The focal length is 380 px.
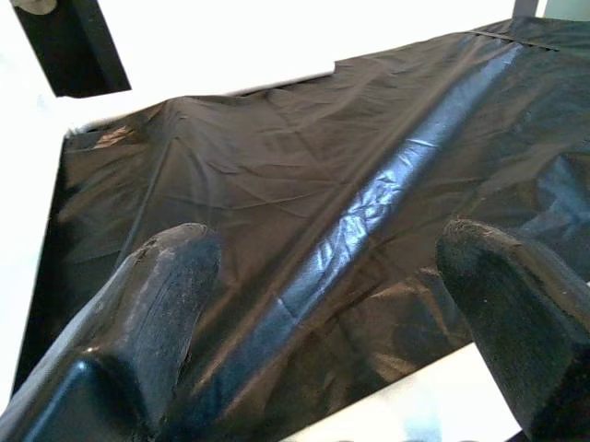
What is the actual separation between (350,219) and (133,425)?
0.657ft

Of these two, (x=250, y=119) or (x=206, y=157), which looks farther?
(x=250, y=119)

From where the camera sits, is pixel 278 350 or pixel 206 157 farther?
pixel 206 157

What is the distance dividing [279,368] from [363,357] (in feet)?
0.128

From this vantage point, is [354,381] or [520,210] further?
[520,210]

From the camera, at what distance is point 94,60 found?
0.597 metres

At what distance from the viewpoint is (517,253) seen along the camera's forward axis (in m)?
0.071

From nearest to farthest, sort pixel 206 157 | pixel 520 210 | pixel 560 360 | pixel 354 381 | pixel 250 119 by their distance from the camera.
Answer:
pixel 560 360 → pixel 354 381 → pixel 520 210 → pixel 206 157 → pixel 250 119

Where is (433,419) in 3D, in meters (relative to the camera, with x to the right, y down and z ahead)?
(0.050, 0.074, 0.139)

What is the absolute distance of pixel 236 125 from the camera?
427mm

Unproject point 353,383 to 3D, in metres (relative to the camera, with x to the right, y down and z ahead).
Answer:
(0.024, 0.071, 0.163)

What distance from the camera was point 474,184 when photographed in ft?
0.914

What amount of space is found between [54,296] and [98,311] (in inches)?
8.12

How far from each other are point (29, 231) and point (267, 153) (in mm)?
203

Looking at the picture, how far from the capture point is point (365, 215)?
0.255 metres

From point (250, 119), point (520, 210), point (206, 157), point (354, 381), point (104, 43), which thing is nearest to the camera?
point (354, 381)

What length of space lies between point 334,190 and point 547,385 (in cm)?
23.3

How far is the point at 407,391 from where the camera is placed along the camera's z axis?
14.6cm

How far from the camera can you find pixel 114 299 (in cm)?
6.3

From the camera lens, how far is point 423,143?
336mm

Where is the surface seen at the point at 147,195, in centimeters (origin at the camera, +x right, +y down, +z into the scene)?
(-11.9, -2.0, 29.6)

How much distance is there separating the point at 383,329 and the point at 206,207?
162mm

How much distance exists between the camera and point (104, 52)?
0.583m
